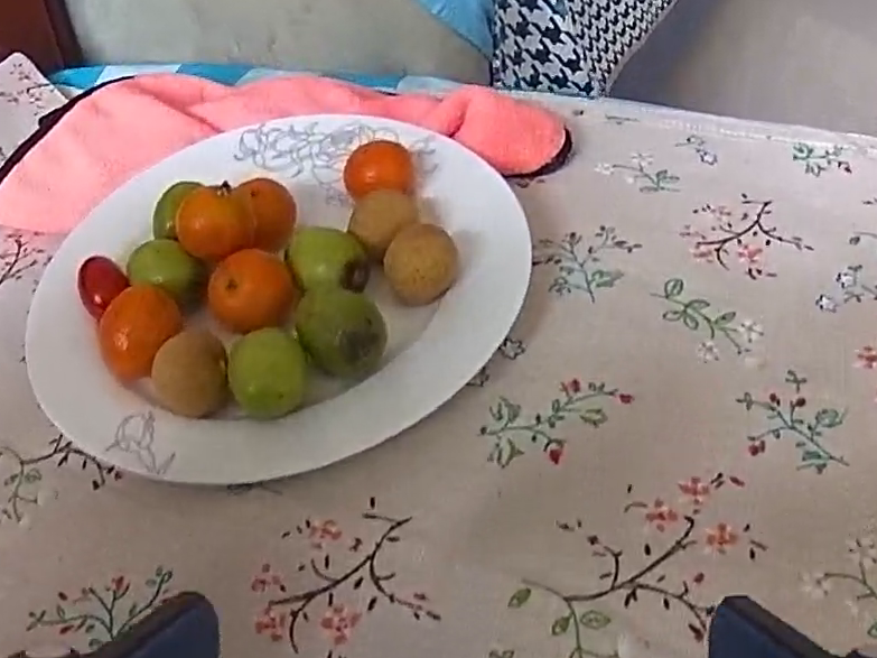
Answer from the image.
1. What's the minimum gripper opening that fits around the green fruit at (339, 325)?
33 mm
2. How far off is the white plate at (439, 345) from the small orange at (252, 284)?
71 mm
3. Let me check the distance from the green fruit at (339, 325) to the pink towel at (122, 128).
215 mm
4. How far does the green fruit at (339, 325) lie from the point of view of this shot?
276 mm
